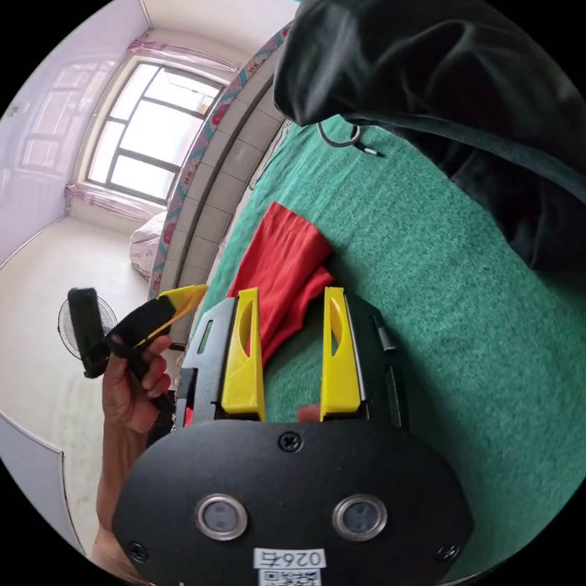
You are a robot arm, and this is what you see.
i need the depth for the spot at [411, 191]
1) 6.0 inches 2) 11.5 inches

1

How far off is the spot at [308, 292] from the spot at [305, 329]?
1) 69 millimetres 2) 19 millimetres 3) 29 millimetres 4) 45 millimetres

4

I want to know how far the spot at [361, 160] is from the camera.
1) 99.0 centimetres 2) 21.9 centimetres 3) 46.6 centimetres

2

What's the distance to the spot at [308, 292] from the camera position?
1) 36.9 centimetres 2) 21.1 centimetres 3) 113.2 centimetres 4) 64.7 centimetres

2

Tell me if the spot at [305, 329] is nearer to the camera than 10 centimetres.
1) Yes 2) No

2

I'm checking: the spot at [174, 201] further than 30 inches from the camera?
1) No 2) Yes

2

